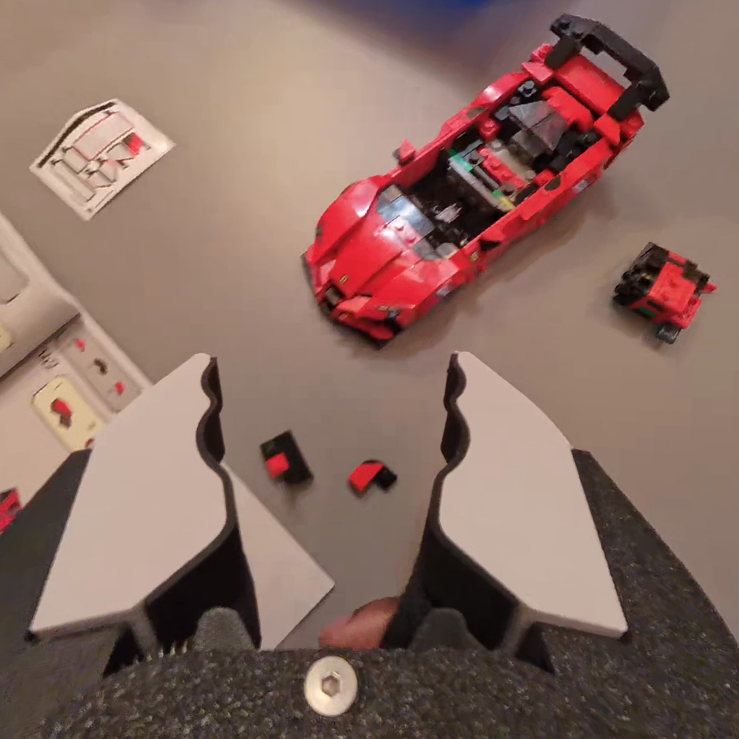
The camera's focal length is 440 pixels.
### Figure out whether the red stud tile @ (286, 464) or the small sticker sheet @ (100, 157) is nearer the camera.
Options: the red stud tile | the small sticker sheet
the red stud tile

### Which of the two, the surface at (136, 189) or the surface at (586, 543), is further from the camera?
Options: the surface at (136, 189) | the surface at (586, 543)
the surface at (136, 189)

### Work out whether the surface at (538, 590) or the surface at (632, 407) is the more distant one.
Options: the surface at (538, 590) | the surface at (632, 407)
the surface at (632, 407)

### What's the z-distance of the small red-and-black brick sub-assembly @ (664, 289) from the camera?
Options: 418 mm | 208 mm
208 mm

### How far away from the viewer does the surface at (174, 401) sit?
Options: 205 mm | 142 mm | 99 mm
99 mm

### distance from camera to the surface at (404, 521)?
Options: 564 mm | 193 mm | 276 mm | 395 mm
193 mm

